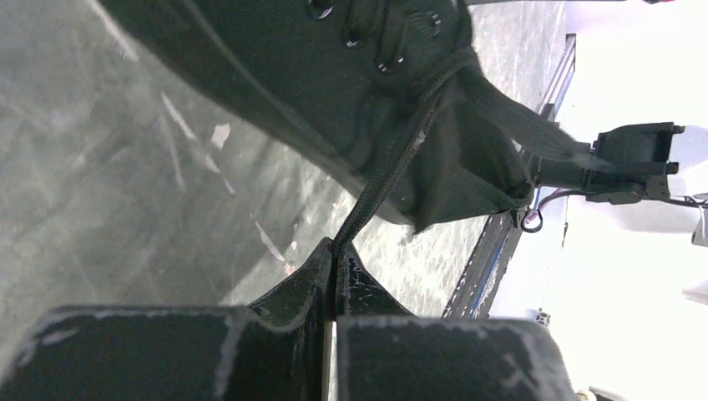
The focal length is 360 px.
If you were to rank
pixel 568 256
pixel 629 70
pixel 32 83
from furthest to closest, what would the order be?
pixel 568 256 > pixel 629 70 > pixel 32 83

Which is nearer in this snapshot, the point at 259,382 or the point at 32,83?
the point at 259,382

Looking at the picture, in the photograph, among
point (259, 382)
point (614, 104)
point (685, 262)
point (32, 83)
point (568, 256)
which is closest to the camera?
point (259, 382)

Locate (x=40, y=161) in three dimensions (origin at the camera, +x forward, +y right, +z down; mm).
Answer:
(89, -78, -10)

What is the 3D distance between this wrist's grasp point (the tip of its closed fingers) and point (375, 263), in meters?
0.078

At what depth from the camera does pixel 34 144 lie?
0.088 m

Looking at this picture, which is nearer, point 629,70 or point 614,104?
point 629,70

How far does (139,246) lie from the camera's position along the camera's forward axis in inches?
4.37

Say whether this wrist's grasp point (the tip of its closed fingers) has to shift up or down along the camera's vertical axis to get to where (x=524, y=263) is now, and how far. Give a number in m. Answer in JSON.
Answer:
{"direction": "down", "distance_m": 0.080}

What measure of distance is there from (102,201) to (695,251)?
1.090m

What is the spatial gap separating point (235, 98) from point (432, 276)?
8.66 inches

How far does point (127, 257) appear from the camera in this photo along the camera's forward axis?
0.357ft

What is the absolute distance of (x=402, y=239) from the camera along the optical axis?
0.800 ft

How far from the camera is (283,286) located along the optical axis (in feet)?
0.306

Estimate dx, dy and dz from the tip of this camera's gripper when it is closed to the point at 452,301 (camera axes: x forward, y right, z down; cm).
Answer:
(19.1, 10.0, 7.5)

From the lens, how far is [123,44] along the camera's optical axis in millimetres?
99

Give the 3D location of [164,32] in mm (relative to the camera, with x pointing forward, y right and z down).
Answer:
(104, -55, -50)

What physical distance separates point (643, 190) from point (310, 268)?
17.26 inches

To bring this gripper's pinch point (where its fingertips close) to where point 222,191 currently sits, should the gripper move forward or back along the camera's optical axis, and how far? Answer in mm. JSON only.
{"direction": "back", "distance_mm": 19}

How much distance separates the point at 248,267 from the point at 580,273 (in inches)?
43.37

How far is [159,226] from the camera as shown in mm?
115

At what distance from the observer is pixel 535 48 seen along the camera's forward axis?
1.412ft

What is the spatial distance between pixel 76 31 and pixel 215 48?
0.034m

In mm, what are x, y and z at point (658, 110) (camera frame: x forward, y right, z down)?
(640, 549, -165)

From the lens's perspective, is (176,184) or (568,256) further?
(568,256)

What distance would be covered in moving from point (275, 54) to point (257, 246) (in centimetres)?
7.4

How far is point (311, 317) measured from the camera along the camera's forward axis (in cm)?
7.3
